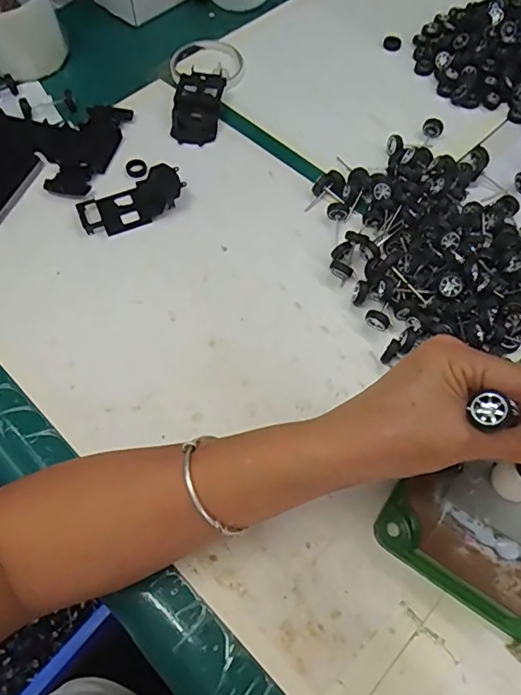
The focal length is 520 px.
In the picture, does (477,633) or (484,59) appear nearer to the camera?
(477,633)

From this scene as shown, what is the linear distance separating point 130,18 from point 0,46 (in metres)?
0.154

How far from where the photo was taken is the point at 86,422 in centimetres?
38.4

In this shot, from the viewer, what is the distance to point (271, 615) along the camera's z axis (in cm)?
32.4

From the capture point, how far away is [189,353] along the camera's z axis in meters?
0.409

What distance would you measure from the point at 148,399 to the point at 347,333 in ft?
0.546

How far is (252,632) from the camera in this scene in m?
0.320

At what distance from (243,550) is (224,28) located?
1.914 feet

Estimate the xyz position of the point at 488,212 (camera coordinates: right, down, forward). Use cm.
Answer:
(20.2, -12.0, 45.8)

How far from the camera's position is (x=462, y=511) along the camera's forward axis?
31.8 centimetres

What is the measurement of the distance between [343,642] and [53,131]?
52.8 centimetres

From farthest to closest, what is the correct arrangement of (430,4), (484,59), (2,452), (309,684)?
(430,4) → (484,59) → (2,452) → (309,684)

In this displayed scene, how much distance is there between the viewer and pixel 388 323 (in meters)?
0.414

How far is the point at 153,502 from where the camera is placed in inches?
11.23

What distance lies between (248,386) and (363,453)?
15.2cm

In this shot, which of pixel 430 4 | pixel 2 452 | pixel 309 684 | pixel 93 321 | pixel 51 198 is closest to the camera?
pixel 309 684

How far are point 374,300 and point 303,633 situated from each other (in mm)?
247

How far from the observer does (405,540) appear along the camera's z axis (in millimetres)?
340

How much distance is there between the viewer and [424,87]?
567 millimetres

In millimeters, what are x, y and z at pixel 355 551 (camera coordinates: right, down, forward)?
(63, 134, 340)

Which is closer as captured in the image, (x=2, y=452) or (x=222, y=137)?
(x=2, y=452)

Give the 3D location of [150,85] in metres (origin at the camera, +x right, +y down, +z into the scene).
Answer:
(-0.119, -0.285, 0.563)

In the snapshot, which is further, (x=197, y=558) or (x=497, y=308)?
(x=497, y=308)
